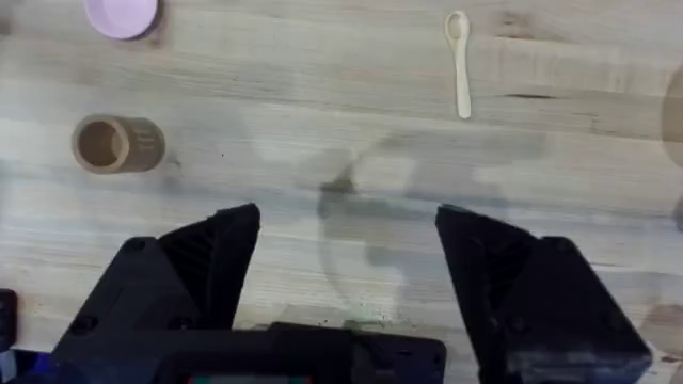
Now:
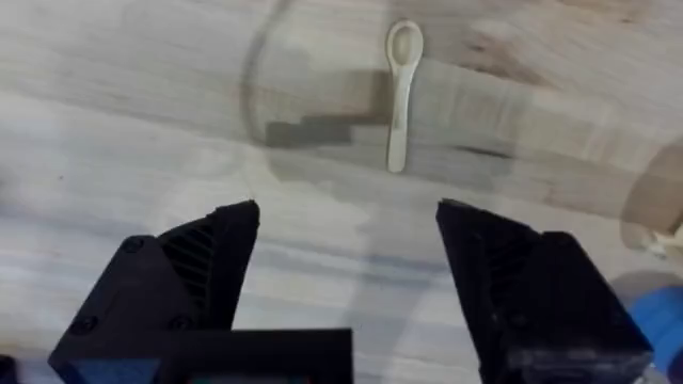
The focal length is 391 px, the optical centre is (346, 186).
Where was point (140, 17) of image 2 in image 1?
[284, 35]
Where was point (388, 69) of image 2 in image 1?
[448, 46]
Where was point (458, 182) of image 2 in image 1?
[515, 123]
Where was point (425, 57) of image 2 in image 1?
[471, 33]
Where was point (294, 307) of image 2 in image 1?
[397, 256]
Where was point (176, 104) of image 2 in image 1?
[305, 89]
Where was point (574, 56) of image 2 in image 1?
[578, 17]
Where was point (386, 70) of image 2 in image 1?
[446, 47]
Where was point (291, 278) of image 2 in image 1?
[393, 226]
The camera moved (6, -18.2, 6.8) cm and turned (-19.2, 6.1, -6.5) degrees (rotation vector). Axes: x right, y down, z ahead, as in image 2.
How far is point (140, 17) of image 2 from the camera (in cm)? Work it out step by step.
In image 1: (284, 35)
Lens distortion: small
Without the rotation = (284, 35) rotated by (19.2, -6.1, 6.5) degrees = (251, -163)
Shift in y = -163 - 17 = -180 px
Pixels from centre = -163 - 186 = -349 px
Depth = (focal length * move down - pixels from centre * move ahead) / shift = (391 * (-18.2) - (-349) * 6.8) / (-180) = (-7116.2 - (-2373.2)) / (-180) = -4743 / (-180) = 26.4 cm
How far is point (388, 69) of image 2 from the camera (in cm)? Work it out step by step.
In image 1: (448, 46)
Lens distortion: small
Without the rotation = (448, 46) rotated by (19.2, -6.1, 6.5) degrees = (446, -109)
Shift in y = -109 - 69 = -178 px
Pixels from centre = -109 - 186 = -295 px
Depth = (focal length * move down - pixels from centre * move ahead) / shift = (391 * (-18.2) - (-295) * 6.8) / (-178) = (-7116.2 - (-2006)) / (-178) = -5110.2 / (-178) = 28.7 cm
